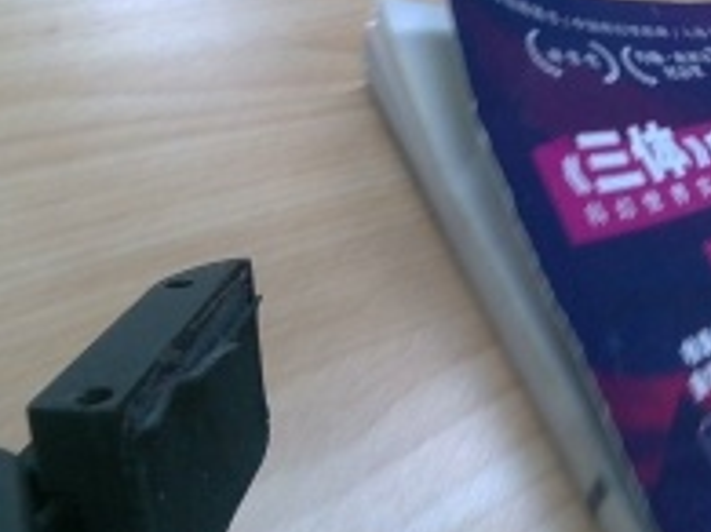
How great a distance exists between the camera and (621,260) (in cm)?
16.3

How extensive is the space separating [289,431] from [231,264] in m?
0.06

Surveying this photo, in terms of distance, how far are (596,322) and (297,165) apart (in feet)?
0.27

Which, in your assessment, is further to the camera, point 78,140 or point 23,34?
point 23,34

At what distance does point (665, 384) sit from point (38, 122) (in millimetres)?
153

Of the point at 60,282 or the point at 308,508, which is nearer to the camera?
the point at 308,508

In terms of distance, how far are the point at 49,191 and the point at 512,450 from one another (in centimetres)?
11.5

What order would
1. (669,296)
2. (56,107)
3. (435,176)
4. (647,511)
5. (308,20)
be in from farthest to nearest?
(308,20) > (56,107) > (435,176) > (669,296) > (647,511)

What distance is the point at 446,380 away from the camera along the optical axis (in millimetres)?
160

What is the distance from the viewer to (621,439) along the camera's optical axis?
13.6 centimetres

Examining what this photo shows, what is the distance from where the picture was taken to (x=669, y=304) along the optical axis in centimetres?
15.8

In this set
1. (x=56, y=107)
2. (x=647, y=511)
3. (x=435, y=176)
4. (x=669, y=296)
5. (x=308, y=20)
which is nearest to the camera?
(x=647, y=511)

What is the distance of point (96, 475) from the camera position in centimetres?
7.5

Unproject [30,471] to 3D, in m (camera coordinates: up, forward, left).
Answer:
(-0.019, 0.077, 0.030)

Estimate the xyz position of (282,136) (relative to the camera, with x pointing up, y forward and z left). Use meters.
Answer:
(0.031, 0.201, 0.017)

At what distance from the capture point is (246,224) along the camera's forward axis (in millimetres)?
183

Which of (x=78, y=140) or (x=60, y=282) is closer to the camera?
(x=60, y=282)

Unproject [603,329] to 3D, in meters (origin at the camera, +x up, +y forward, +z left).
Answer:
(-0.012, 0.150, -0.049)

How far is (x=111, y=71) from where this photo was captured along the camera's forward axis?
0.694 feet

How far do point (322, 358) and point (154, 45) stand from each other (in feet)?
0.34

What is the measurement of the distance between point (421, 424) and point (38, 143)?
0.362 feet

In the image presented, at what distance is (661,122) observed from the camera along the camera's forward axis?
0.20 m

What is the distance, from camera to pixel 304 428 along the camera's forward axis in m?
0.15
